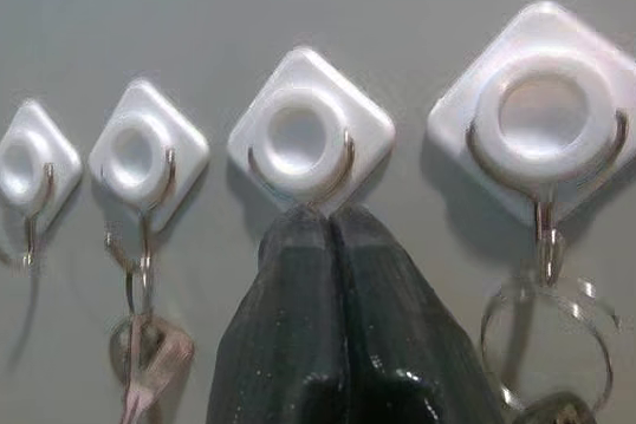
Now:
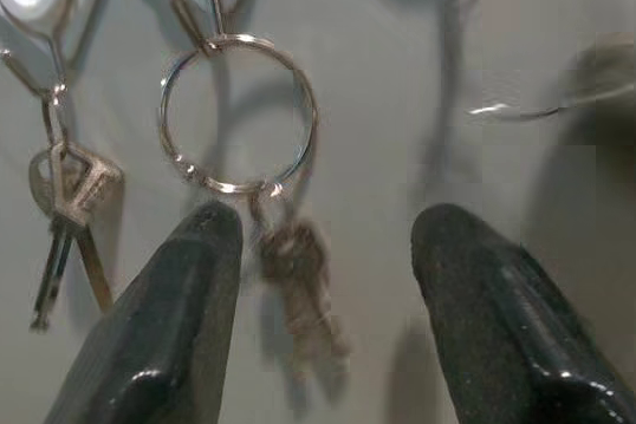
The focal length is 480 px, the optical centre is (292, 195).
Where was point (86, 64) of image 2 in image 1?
[172, 239]
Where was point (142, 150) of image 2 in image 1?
[215, 327]
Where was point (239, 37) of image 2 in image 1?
hidden
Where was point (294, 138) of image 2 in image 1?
hidden
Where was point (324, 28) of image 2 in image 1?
hidden
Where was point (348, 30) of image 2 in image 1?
[429, 273]
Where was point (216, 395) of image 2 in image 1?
on the gripper
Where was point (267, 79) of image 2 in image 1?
hidden
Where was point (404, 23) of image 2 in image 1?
[484, 281]
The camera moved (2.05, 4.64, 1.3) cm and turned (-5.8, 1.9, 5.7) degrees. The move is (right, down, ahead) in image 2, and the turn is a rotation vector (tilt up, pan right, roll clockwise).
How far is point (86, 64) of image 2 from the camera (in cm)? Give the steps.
Same point in image 1: (172, 239)
Lens distortion: small
With the camera's turn undone = (172, 239) rotated by (5.8, -1.9, -5.7) degrees = (158, 203)
Disparity in y = 203 − 64 = 139 px
Pixels from centre = 203 − 195 = 8 px
Depth = (focal length × move down − pixels from centre × move ahead) ÷ disparity = (480 × 4.64 − 8 × 1.3) ÷ 139 = (2227.2 − 10.4) ÷ 139 = 2216.8 ÷ 139 = 15.9 cm
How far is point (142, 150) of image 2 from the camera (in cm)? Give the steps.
Same point in image 1: (215, 327)
Lens distortion: small
With the camera's turn undone = (215, 327) rotated by (5.8, -1.9, -5.7) degrees = (211, 284)
Disparity in y = 284 − 150 = 134 px
Pixels from centre = 284 − 195 = 89 px
Depth = (focal length × move down − pixels from centre × move ahead) ÷ disparity = (480 × 4.64 − 89 × 1.3) ÷ 134 = (2227.2 − 115.7) ÷ 134 = 2111.5 ÷ 134 = 15.8 cm
